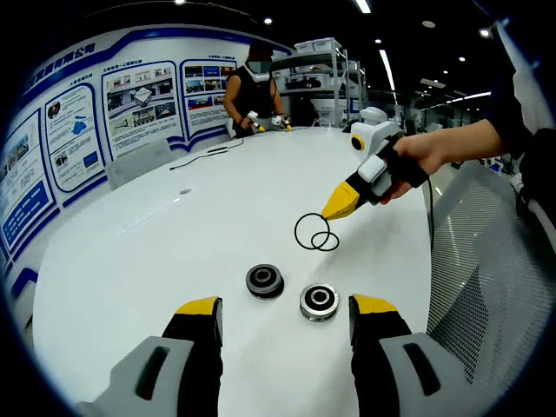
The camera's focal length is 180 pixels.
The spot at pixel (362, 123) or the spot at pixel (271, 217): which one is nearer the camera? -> the spot at pixel (362, 123)
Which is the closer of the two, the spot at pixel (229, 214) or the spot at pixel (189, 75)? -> the spot at pixel (229, 214)
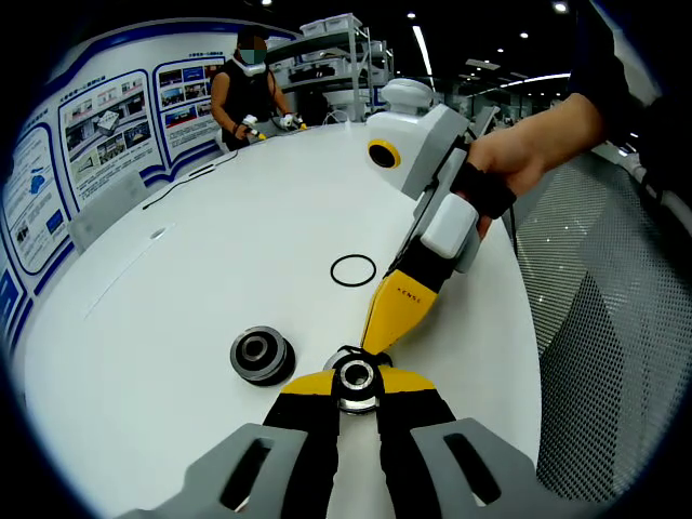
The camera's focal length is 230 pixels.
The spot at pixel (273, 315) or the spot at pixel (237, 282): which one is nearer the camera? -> the spot at pixel (273, 315)
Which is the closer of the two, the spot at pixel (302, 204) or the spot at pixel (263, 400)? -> the spot at pixel (263, 400)
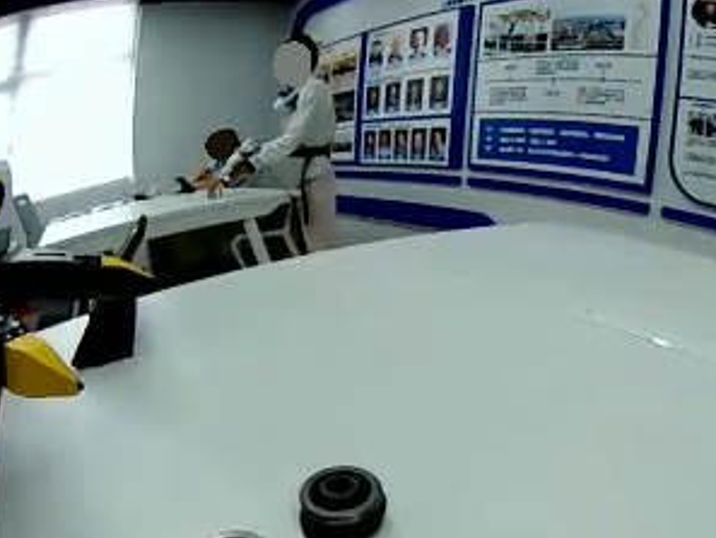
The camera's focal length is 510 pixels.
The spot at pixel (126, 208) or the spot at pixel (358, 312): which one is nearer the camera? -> the spot at pixel (358, 312)
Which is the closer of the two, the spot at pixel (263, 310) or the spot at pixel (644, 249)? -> the spot at pixel (263, 310)
